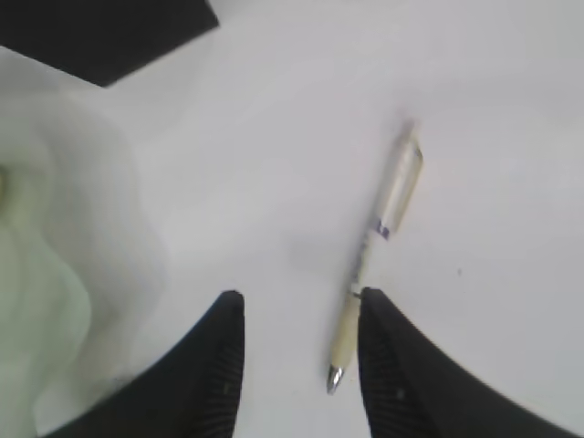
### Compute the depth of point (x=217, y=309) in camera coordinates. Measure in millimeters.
Somewhere near 104 millimeters.

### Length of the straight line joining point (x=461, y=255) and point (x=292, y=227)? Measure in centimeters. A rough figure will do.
It comes to 9 centimeters.

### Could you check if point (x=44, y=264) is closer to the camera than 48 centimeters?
Yes

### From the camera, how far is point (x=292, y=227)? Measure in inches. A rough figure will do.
Roughly 9 inches.

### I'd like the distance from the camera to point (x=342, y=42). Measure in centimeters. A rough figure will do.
About 23 centimeters from the camera.

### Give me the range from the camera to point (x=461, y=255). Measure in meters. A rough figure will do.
Point (x=461, y=255) sits about 0.23 meters away.

